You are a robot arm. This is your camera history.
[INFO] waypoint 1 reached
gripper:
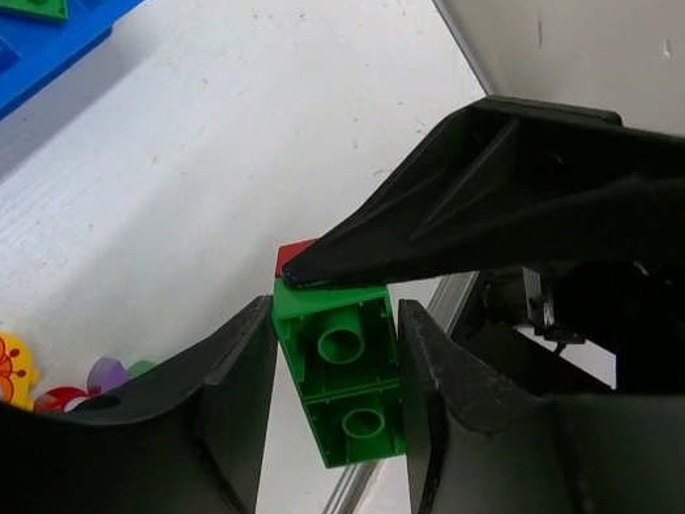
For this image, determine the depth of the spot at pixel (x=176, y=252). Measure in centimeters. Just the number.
37.3
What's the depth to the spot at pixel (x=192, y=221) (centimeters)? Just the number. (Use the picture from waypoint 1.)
38.3
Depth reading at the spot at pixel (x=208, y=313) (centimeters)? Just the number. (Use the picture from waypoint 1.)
38.6
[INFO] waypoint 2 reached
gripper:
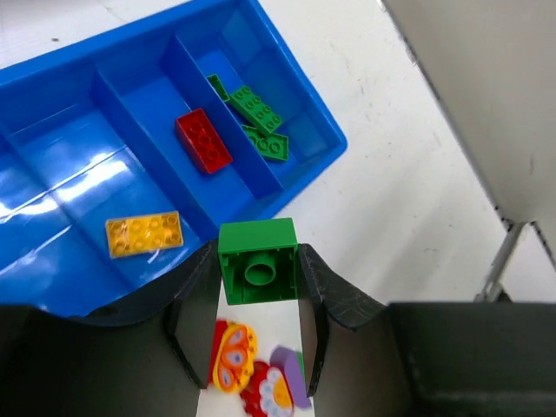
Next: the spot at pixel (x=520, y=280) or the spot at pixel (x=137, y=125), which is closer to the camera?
spot at pixel (x=137, y=125)
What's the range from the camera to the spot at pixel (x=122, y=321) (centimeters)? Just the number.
6.4
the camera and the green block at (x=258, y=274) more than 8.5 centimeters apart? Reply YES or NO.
YES
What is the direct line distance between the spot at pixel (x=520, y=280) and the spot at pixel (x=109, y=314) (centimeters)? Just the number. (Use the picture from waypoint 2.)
81.7
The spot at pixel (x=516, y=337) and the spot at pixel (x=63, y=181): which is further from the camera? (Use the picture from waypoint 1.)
spot at pixel (x=63, y=181)
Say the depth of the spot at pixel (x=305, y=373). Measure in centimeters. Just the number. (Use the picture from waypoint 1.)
15.0
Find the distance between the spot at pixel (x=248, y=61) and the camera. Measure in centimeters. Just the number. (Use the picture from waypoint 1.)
42.4
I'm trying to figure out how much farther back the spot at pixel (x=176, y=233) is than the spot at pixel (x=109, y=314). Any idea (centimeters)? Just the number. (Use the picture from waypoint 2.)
25.1
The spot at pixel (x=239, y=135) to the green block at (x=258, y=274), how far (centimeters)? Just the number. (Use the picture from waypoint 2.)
22.7
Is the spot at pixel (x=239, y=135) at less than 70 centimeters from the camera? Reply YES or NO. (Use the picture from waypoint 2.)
YES
